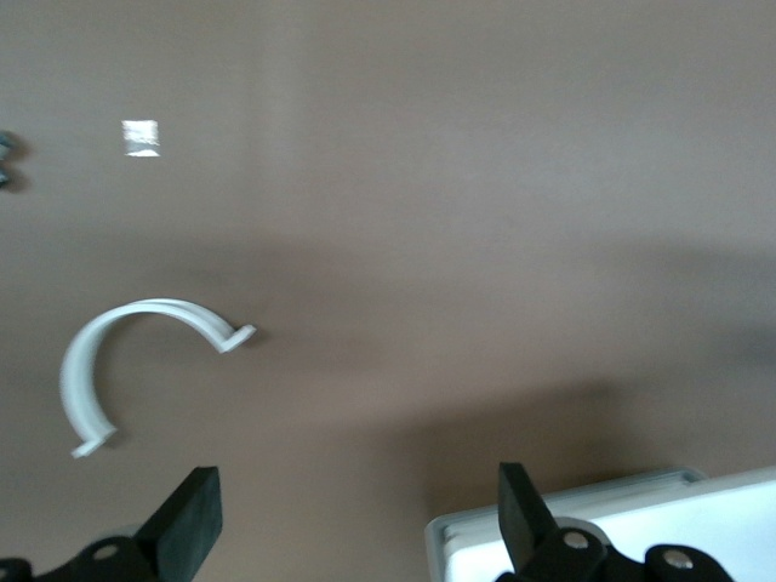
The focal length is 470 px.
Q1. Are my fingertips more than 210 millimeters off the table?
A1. Yep

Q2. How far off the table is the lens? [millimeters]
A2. 433 millimeters

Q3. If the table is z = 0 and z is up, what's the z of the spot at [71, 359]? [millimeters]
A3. 16 millimeters

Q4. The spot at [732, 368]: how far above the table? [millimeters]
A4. 0 millimeters

